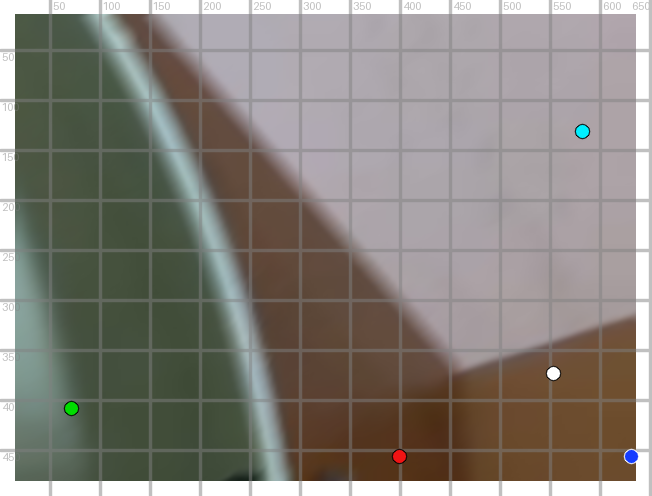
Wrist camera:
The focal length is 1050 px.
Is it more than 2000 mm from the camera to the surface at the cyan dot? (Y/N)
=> N
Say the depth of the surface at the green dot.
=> Roughly 122 mm
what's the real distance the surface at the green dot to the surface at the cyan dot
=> Roughly 689 mm
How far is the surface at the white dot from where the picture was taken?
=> Roughly 907 mm
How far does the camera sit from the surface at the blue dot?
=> Roughly 828 mm
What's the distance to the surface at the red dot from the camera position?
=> Roughly 802 mm
